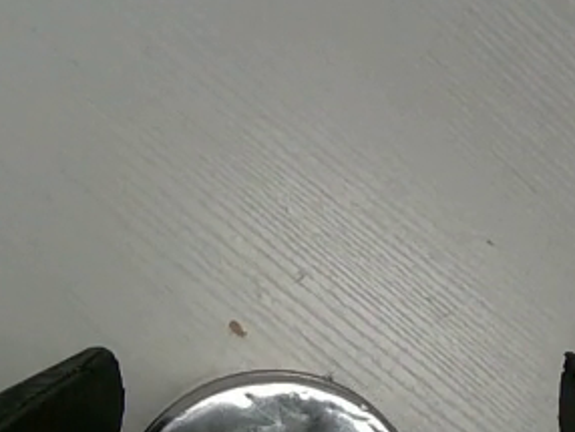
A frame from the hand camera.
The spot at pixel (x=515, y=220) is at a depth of 11.9 inches.
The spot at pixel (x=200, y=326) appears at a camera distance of 11.1 inches.
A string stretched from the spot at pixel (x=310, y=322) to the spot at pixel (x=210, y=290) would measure 1.5 inches.
